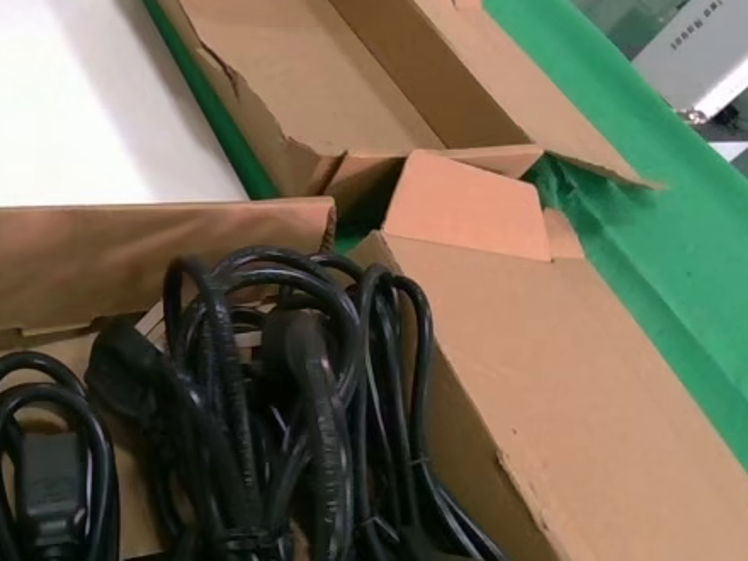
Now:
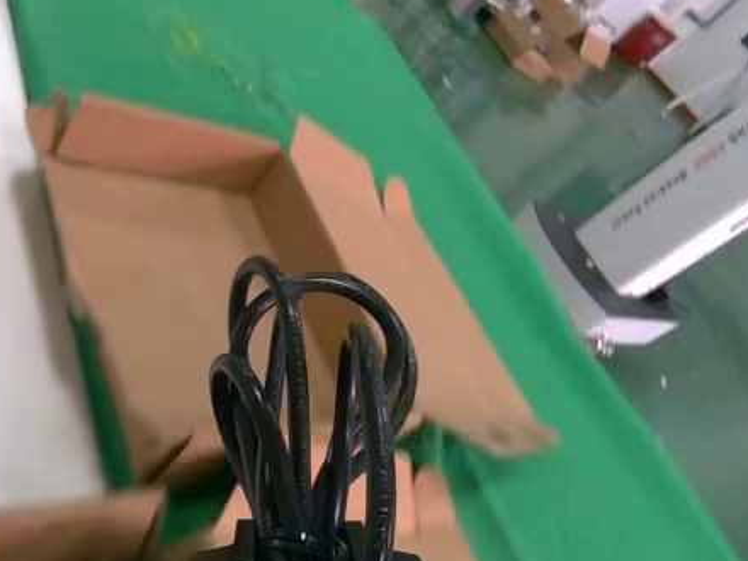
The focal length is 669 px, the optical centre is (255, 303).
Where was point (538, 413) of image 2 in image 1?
[642, 174]
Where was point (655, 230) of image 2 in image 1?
[719, 44]
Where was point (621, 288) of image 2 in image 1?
[687, 114]
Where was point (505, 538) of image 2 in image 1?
[633, 271]
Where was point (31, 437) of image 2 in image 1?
[190, 192]
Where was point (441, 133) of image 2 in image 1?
out of view
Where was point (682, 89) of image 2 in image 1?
out of view
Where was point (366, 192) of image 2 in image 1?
out of view
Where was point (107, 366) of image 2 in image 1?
[251, 108]
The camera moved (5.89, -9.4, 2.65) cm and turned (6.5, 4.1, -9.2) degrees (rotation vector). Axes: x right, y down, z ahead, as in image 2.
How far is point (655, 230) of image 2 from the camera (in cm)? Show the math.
Match in image 1: (719, 44)
Lens distortion: too large to triangulate
Depth by eye ≈ 219.8 cm
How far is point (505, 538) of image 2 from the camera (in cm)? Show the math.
Match in image 1: (633, 271)
Lens distortion: small
Without the rotation = (633, 271) rotated by (-6.5, -4.1, 9.2) degrees = (569, 402)
Disparity in y = 402 - 538 = -136 px
Pixels from centre = 402 - 303 = 99 px
Depth = (focal length · move down - pixels from centre · move ahead) / disparity = (669 · (-9.4) - 99 · 2.65) / (-136) = (-6288.6 - 262.35) / (-136) = -6550.95 / (-136) = 48.2 cm
